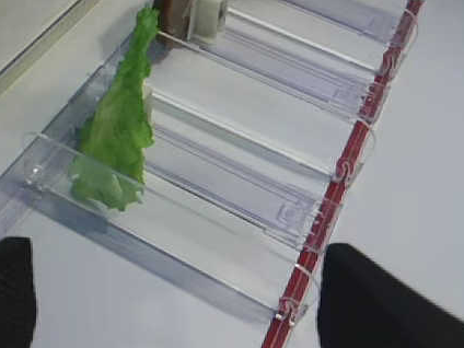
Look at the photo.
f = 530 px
Sideways distance, fingertips to the lettuce at pixel 117,125, in centimetres? Use signs: + is right.
-3.3
From the fingertips, how far forward (along the gripper axis) is the lettuce at pixel 117,125, in centimetres?
15.8
